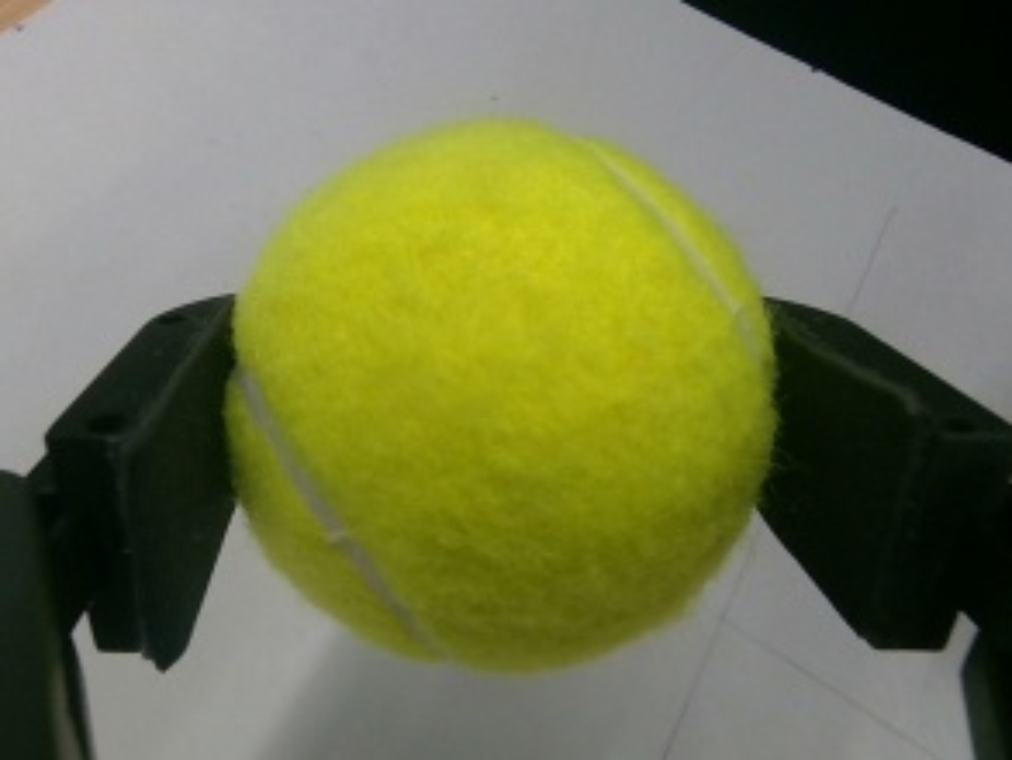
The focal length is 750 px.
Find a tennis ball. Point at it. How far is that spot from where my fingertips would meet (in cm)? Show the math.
Where the fingertips would meet: at (474, 382), depth ~ 10.8 cm
Tennis ball: at (499, 402), depth ~ 8.2 cm
Ahead = object depth - fingertip depth = 8.2 - 10.8 = -2.6 cm
Right of the fingertips ~ 0.2 cm
Down from the fingertips ~ 0.3 cm
Total distance = sqrt(ahead**2 + right**2 + down**2) = sqrt((-2.6)**2 + 0.2**2 + 0.3**2) = 2.6 cm
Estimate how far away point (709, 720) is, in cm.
18.7
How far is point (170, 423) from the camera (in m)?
0.08
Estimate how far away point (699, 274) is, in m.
0.09
